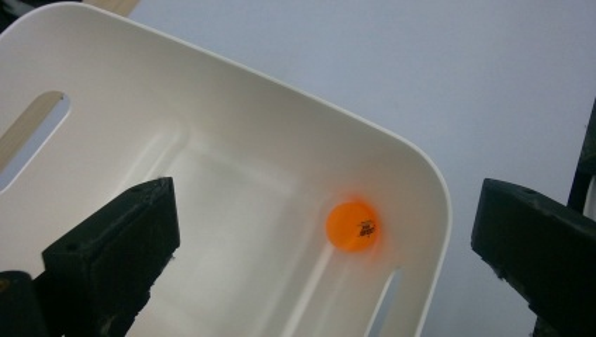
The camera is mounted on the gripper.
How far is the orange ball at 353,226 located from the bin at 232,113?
I get 13.7 centimetres.
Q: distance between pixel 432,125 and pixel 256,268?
About 21.6 centimetres.
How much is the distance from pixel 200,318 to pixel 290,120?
About 19.3 centimetres, straight-line.
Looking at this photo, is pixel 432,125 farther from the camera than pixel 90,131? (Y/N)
Y
